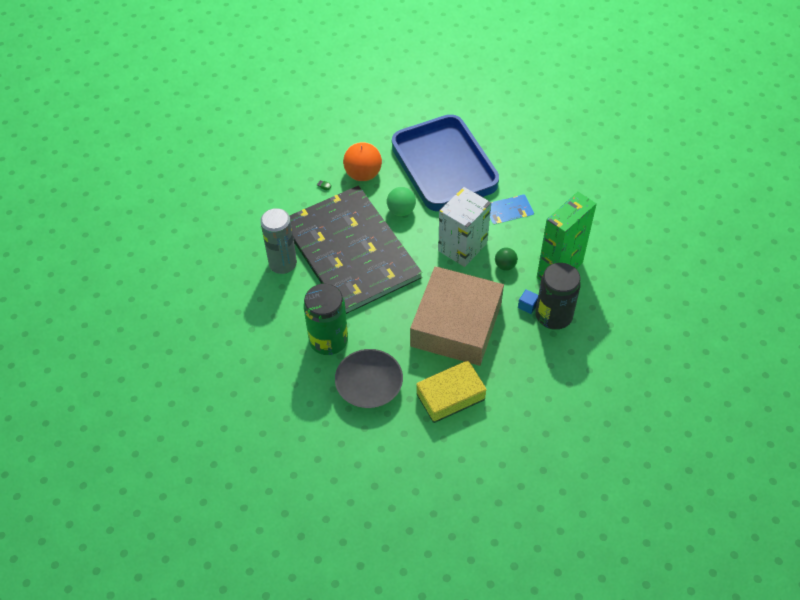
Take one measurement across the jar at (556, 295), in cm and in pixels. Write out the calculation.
Real span ≈ 6.7 cm
Edges: (539, 292), (577, 299)
Span in the image = sqrt((577 - 539)^2 + (299 - 292)^2) = 39 px
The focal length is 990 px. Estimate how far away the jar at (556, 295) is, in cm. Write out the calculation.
Distance = focal length * real span / span in the image = 990 * 6.7 / 39 = 170.1 cm
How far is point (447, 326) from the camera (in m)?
1.72
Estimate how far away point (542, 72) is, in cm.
216.5
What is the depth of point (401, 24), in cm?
226.0
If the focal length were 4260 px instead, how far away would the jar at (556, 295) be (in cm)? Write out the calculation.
Distance = focal length * real span / span in the image = 4260 * 6.7 / 39 = 731.8 cm
